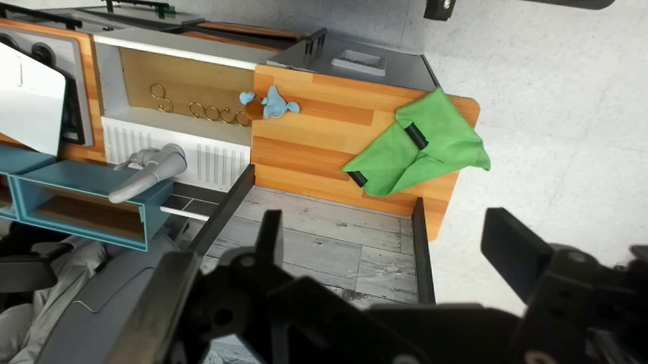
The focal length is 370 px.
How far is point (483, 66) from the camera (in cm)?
112.2
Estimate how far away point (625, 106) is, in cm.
109.6
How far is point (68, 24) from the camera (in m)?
0.730
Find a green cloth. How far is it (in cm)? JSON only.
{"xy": [440, 144], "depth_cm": 62.5}
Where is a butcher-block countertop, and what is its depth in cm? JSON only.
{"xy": [314, 139], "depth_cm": 70.6}
